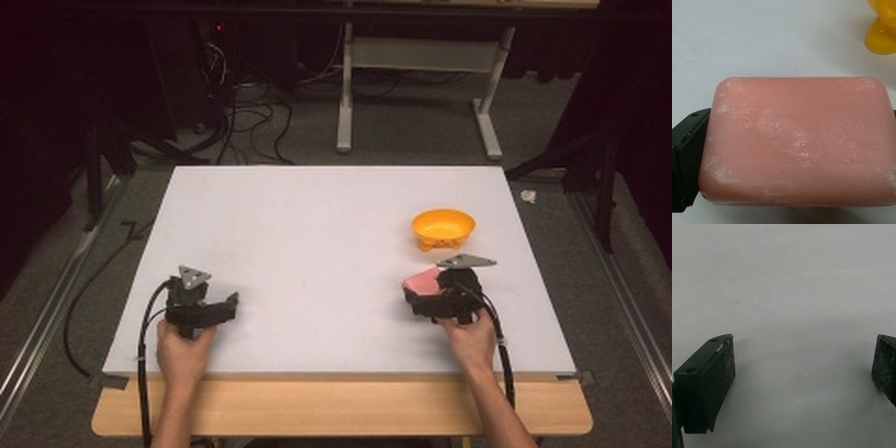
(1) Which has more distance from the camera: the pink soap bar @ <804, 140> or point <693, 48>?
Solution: point <693, 48>
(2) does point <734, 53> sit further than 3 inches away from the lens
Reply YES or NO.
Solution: YES
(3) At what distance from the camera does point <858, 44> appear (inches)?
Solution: 6.7 inches
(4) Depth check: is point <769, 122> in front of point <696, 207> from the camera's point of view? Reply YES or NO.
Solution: YES
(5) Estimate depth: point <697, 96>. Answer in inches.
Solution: 6.2 inches
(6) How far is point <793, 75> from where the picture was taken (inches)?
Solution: 6.3 inches
